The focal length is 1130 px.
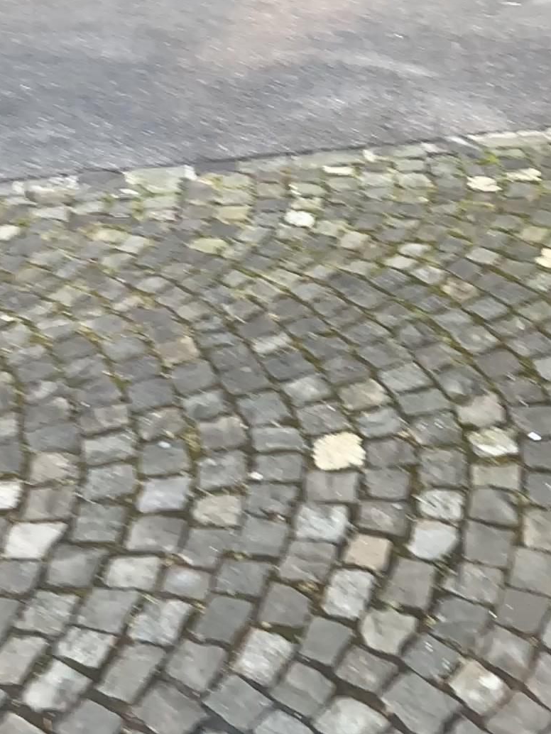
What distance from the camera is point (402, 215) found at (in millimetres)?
3106

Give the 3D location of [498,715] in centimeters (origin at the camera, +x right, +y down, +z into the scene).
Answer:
(33, 52, 173)

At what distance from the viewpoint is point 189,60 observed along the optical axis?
4112 mm

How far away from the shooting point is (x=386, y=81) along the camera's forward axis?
13.1ft

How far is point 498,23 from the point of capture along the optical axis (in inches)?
179

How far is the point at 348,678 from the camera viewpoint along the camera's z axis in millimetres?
1808

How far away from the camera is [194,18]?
4.71 m

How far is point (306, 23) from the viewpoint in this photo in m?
4.64

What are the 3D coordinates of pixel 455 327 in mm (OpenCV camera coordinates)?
(420, -92, 2628)

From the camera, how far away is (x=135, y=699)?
180 centimetres

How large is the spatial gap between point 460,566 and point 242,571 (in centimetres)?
38

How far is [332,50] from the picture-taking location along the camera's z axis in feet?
14.1

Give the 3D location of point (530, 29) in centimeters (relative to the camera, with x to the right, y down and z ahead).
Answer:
(104, -138, 446)
